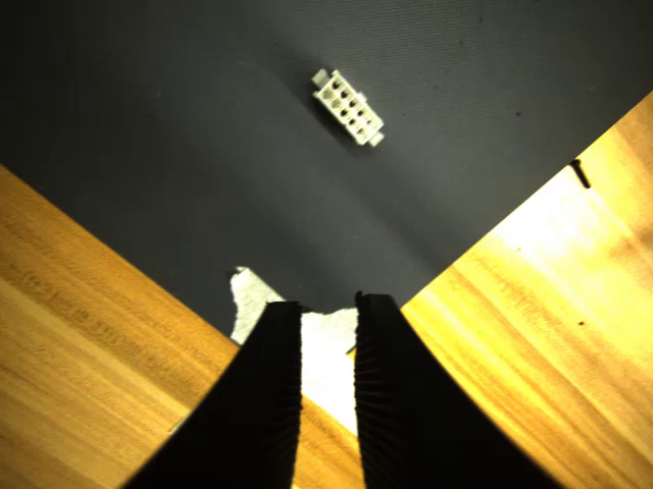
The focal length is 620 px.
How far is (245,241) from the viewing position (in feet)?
0.801

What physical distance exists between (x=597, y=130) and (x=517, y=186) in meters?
0.036

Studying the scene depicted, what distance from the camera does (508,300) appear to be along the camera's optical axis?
0.264 metres

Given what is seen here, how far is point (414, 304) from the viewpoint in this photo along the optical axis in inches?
10.22

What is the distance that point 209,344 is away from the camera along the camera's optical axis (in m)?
0.259

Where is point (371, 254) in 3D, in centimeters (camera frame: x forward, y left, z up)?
(25.0, -1.8, -0.4)

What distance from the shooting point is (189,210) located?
23.7 centimetres

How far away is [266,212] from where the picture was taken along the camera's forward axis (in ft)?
0.788

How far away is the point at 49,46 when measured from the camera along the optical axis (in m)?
0.213

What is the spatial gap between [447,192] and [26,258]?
0.164 meters

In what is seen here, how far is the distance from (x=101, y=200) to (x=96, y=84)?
0.042 metres

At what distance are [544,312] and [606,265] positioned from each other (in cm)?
3.2

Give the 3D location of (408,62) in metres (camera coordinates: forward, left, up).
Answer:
(0.224, -0.029, 0.066)

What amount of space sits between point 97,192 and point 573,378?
0.218 meters

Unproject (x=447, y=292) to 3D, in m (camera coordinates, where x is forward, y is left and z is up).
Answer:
(0.259, -0.050, -0.020)

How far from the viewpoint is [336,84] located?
0.223 metres

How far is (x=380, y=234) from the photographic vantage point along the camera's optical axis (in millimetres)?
247

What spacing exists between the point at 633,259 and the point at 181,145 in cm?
19.0
